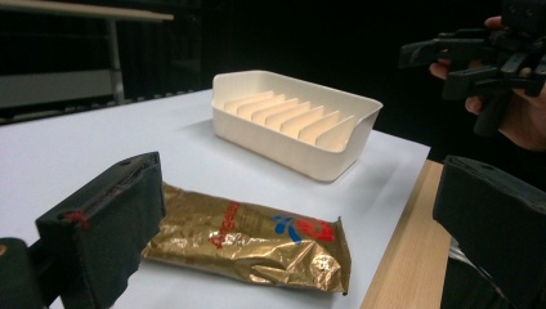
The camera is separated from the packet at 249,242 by 22 centimeters.
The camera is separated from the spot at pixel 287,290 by 22 centimeters.
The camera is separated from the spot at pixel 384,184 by 38 centimeters.
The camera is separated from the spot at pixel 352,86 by 95 centimeters.
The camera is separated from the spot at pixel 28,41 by 165 centimeters.
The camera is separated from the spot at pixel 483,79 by 24 centimeters.
